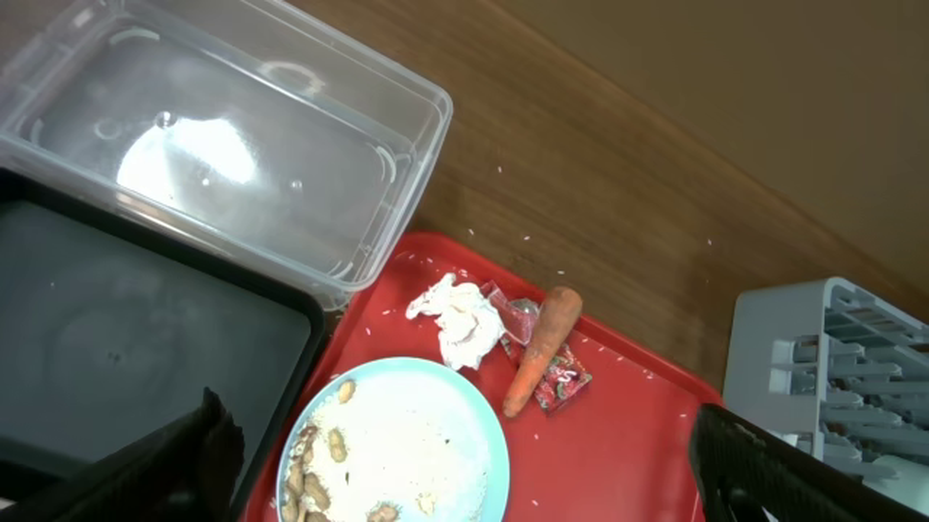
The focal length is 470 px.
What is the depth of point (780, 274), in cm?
59.7
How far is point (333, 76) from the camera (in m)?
0.41
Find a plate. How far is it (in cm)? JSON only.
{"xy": [430, 386], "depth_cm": 40.8}
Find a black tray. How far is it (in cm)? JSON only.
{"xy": [142, 321], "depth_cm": 36.0}
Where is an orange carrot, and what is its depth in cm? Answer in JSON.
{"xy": [562, 303], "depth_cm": 43.1}
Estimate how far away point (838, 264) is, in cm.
63.8
